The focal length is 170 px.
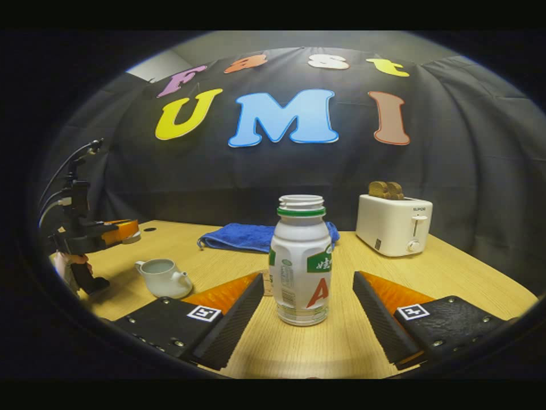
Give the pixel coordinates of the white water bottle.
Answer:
(301, 262)

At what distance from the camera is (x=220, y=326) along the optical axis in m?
0.061

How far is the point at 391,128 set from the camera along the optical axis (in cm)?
42.1

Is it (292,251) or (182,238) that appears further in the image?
(182,238)

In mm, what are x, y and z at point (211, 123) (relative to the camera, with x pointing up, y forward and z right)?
(365, 560, -254)

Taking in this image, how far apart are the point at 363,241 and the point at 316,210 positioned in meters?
0.381

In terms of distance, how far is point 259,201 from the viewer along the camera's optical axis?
1.943ft

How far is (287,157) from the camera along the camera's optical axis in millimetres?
534

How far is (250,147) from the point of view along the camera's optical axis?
0.551 m

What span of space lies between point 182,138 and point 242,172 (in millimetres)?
356

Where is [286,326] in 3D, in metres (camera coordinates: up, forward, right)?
(-0.167, 0.159, 0.011)

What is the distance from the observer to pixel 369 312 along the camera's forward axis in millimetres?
81

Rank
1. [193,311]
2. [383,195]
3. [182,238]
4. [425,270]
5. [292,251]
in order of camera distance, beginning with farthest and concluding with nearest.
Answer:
[182,238] > [383,195] > [425,270] > [292,251] > [193,311]

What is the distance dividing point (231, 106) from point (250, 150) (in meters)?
0.236

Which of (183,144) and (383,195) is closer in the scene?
(383,195)

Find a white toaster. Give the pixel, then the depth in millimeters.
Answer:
(394, 224), 293 millimeters

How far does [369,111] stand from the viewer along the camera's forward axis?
0.423 meters

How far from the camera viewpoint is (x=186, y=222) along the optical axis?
69.4cm

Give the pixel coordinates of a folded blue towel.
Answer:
[250, 236]

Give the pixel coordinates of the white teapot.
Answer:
(162,277)

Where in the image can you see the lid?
[131,238]

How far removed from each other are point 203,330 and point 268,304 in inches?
7.36
